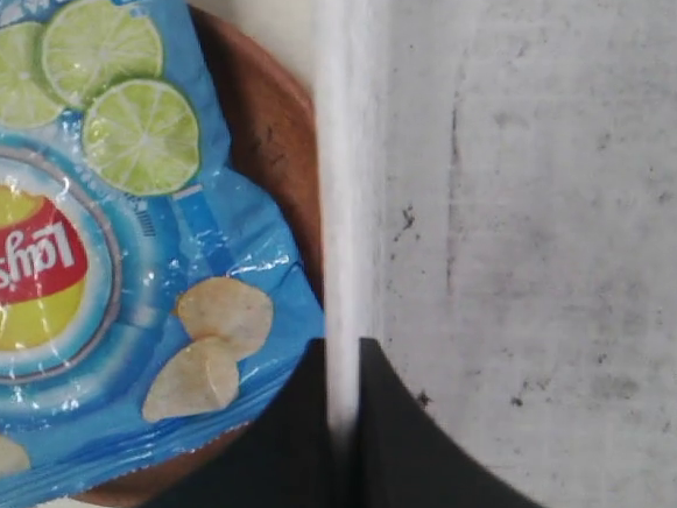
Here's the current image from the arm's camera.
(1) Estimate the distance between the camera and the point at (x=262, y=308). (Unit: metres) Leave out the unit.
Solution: 0.170
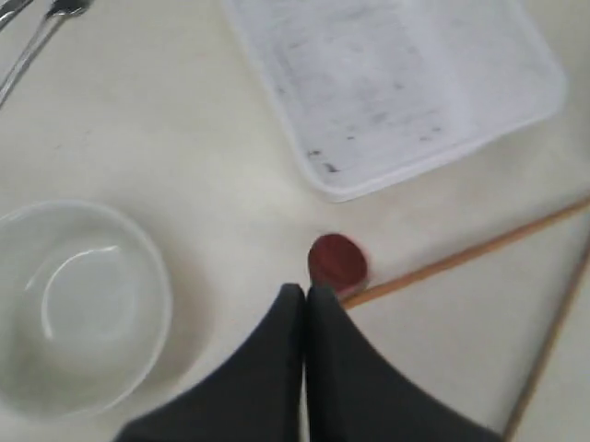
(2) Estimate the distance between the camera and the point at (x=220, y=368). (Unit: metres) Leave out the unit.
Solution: 0.075
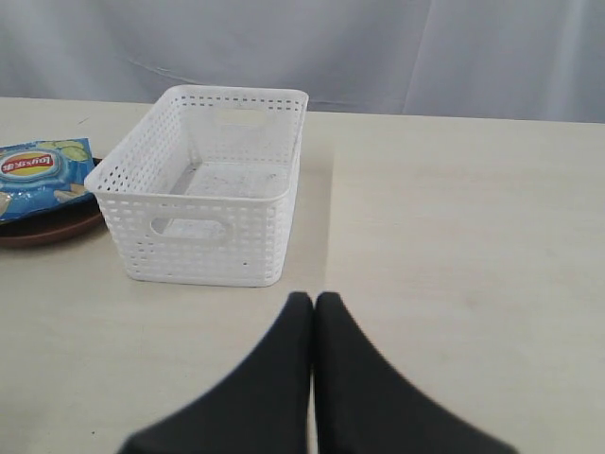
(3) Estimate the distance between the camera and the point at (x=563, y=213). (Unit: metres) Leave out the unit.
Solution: 0.476
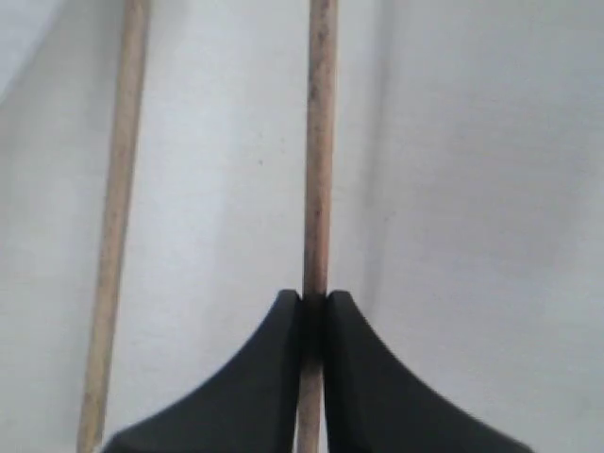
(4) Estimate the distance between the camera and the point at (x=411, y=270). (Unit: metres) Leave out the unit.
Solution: 0.174
